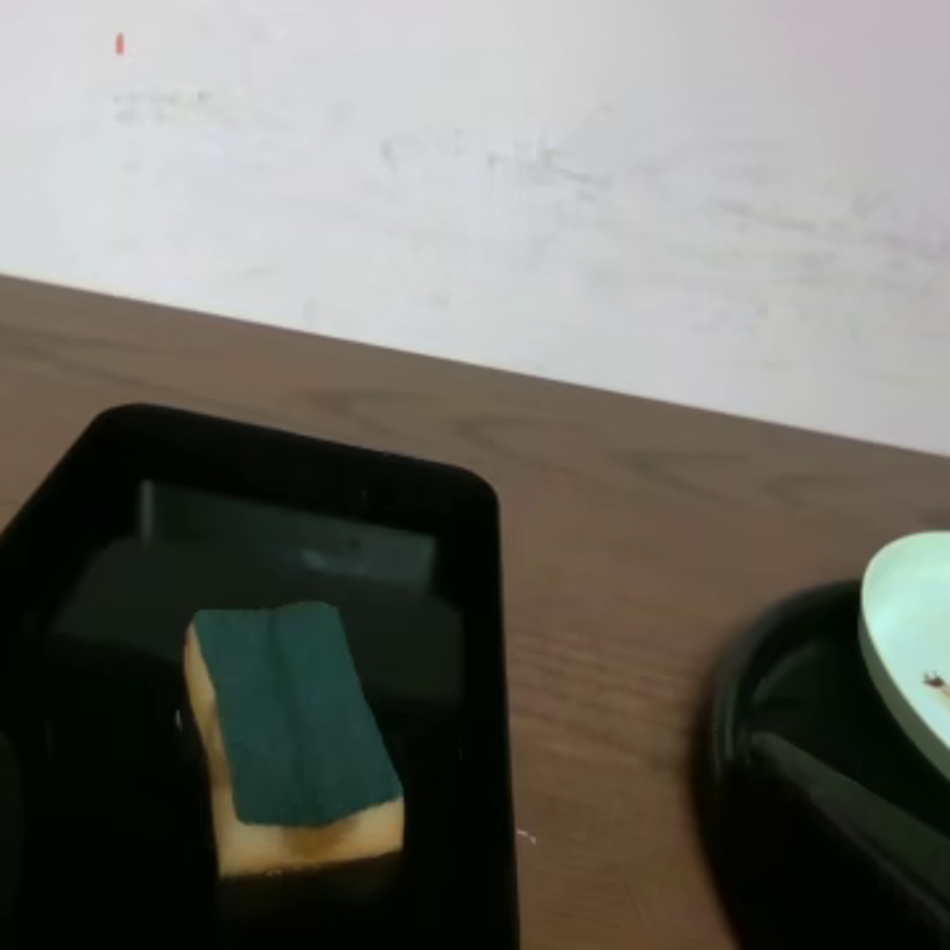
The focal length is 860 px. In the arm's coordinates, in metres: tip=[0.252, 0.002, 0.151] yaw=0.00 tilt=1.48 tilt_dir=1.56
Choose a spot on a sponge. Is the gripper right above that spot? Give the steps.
Sponge: at (304, 787)
Spot straight below the gripper: below the image
Gap right in the image ≈ 0.005 m
Gap up in the image ≈ 0.107 m
Image right, in the arm's axes = (cos(yaw), sin(yaw)) = (cos(0.00), sin(0.00)) = (1.000, 0.000)
Image up, in the arm's axes = (-sin(yaw), cos(yaw)) = (0.000, 1.000)
Move = gap right · image right + gap up · image up = 0.005 · (1.000, 0.000) + 0.107 · (0.000, 1.000) = (0.005, 0.107) m
Target = tip + move = (0.252, 0.002) + (0.005, 0.107) = (0.257, 0.109) m
Distance to move = √(0.005² + 0.107²) = 0.107 m
Lined up (within 0.02 m)? 0.107 ≥ 0.02, so no
